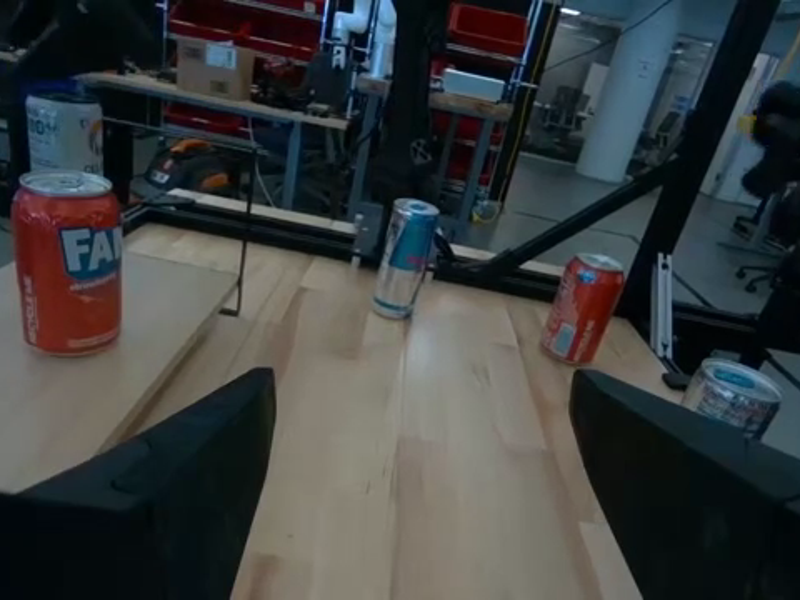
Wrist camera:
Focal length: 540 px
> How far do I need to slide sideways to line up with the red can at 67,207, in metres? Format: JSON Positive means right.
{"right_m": -0.216}
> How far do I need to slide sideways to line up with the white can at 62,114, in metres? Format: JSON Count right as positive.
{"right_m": -0.253}
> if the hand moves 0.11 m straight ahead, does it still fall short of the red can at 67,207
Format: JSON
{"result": true}
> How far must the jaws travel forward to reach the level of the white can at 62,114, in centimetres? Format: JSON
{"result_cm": 32.5}
